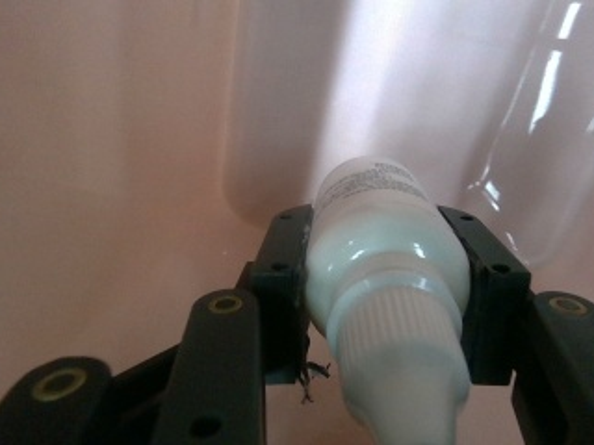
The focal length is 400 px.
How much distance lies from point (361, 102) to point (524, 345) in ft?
0.331

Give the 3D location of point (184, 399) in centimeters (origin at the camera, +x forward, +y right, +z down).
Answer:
(5.3, -1.4, 2.3)

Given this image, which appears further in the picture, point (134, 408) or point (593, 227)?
point (593, 227)

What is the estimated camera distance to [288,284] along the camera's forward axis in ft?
0.253

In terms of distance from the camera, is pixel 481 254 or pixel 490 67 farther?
pixel 490 67

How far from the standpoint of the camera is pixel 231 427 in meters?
0.048

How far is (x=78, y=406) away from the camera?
0.054 m

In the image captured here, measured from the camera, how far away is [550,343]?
6.0 cm

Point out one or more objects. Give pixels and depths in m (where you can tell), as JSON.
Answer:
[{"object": "pink inner wall", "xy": [78, 139]}, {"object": "small white bottle", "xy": [385, 251], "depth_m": 0.074}]

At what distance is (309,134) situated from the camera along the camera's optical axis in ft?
0.498

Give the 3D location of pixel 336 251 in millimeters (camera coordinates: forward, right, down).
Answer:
(77, 8, 5)

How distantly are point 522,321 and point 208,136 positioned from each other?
122 mm

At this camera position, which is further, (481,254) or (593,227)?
(593,227)

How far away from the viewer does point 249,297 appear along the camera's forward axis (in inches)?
2.94

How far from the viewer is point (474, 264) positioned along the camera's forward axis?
7.8cm

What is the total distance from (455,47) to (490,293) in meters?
0.095

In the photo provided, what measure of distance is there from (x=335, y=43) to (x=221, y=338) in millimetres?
110

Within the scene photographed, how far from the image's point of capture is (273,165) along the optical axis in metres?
0.159
